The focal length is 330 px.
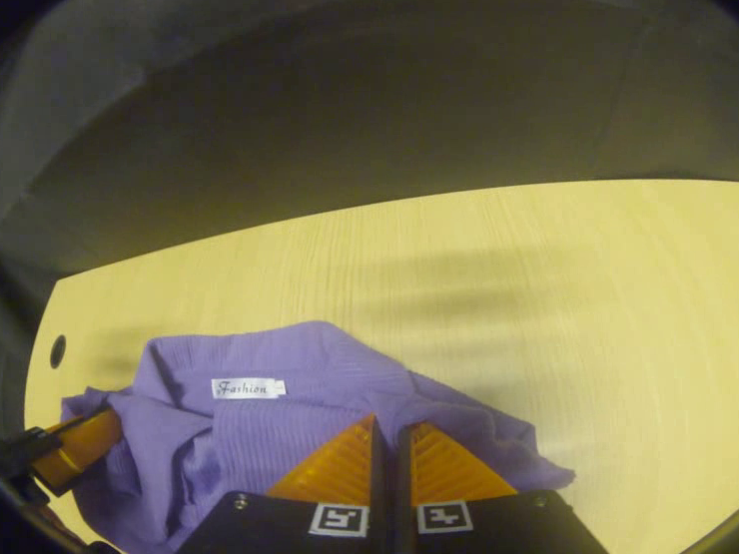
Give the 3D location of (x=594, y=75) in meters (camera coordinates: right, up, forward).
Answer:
(0.145, 0.154, 0.130)

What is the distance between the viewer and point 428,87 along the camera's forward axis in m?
0.16

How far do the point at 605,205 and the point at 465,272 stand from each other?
0.486ft

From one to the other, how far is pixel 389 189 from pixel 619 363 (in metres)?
0.22

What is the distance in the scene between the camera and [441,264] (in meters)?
0.21

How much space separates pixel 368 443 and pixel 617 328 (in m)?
0.16

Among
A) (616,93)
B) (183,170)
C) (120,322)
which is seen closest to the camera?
(616,93)

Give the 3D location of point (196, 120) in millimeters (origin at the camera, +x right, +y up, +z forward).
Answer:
(-125, 126, 178)

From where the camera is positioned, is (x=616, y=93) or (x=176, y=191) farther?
(x=176, y=191)

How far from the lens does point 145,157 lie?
201 millimetres

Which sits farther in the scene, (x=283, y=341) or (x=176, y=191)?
(x=176, y=191)

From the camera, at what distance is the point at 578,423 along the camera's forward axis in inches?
4.82

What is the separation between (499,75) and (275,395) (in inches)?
10.09

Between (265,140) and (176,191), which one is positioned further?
(176,191)

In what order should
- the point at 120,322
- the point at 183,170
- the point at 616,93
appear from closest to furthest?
the point at 616,93, the point at 183,170, the point at 120,322

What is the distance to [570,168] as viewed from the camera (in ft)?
0.71

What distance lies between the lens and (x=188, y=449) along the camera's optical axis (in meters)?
0.14

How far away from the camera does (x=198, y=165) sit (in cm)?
21.7

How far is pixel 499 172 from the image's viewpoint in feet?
0.75

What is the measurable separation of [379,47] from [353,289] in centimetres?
17.6

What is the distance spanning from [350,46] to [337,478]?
0.23 metres

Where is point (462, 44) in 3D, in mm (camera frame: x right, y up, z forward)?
(51, 152, 131)

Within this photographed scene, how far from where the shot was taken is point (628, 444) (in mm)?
104
